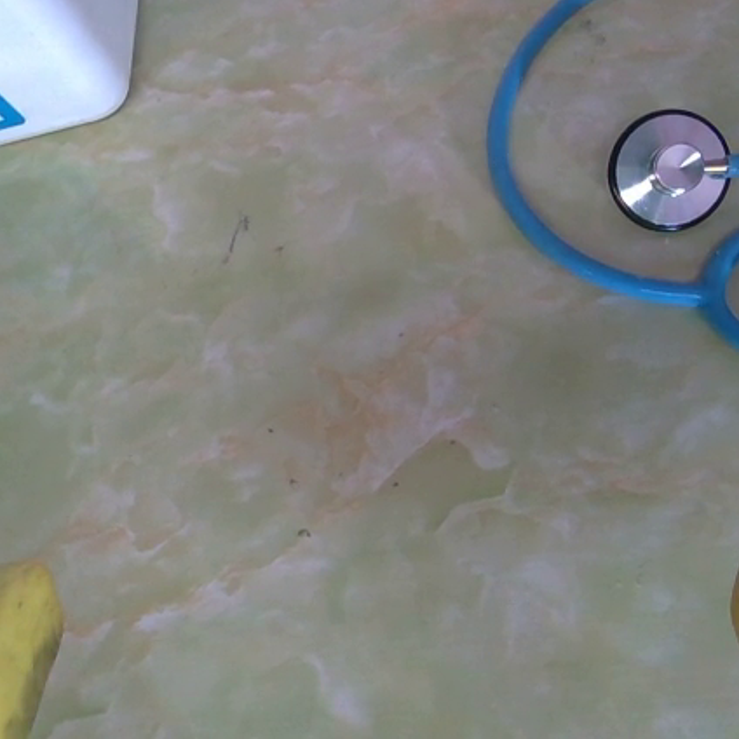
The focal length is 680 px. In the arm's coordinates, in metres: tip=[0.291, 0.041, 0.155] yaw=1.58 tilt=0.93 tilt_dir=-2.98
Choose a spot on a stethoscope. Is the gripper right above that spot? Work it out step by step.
Stethoscope: at (673, 168)
Spot straight below the gripper: (486, 637)
Gap right in the picture ≈ 0.084 m
Gap up in the picture ≈ 0.155 m
Picture right, in the arm's axes = (cos(yaw), sin(yaw)) = (cos(1.58), sin(1.58)) = (-0.009, 1.000)
Picture up, in the arm's axes = (-sin(yaw), cos(yaw)) = (-1.000, -0.009)
Move = gap right * picture right + gap up * picture up = 0.084 * (-0.009, 1.000) + 0.155 * (-1.000, -0.009) = (-0.156, 0.083) m
Goal = tip + move = (0.291, 0.041) + (-0.156, 0.083) = (0.135, 0.124) m
Length of the move = sqrt((-0.156)^2 + 0.083^2) = 0.177 m
Lined up (within 0.02 m)? 0.177 >= 0.02, so no
